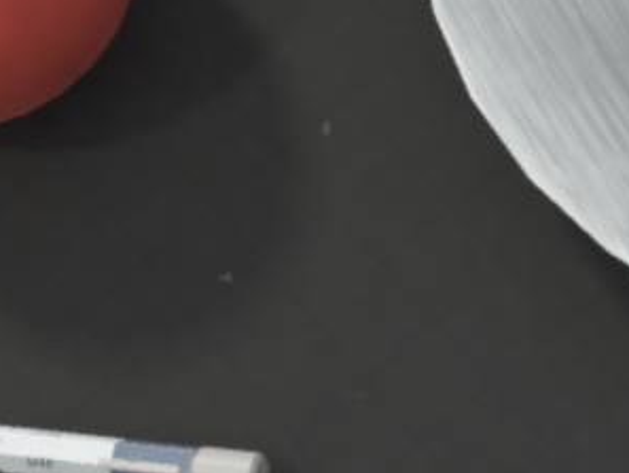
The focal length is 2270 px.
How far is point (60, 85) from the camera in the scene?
0.476 m

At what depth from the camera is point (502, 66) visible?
44.8 centimetres

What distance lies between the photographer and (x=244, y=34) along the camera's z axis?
1.629 feet

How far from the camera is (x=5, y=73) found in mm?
460
